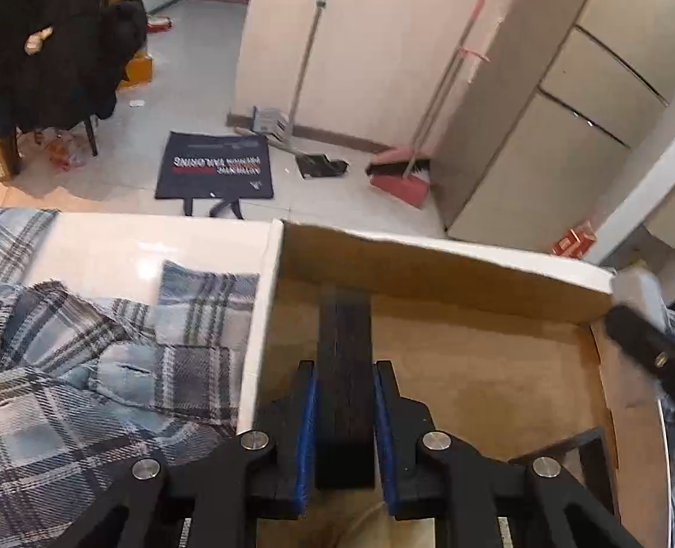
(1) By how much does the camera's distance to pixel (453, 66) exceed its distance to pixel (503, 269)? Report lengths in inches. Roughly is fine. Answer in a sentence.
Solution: Along the optical axis, pixel (453, 66) is offset behind pixel (503, 269) by 34 inches.
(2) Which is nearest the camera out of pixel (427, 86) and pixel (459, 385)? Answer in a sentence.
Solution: Looking at pixel (427, 86) and pixel (459, 385), the camera sits closer to pixel (459, 385).
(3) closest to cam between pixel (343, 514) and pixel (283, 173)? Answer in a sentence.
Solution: Depth-wise, of pixel (343, 514) and pixel (283, 173), the nearer is pixel (343, 514).
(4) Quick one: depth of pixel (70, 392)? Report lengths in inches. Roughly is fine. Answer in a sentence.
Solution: In this image, the depth of pixel (70, 392) is roughly 4 inches.
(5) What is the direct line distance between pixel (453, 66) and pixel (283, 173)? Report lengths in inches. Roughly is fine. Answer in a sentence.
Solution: The Euclidean distance from pixel (453, 66) to pixel (283, 173) measures 30 inches.
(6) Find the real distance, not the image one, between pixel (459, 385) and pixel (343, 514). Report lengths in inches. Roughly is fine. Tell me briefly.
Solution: Straight-line distance, pixel (459, 385) to pixel (343, 514): 3 inches.
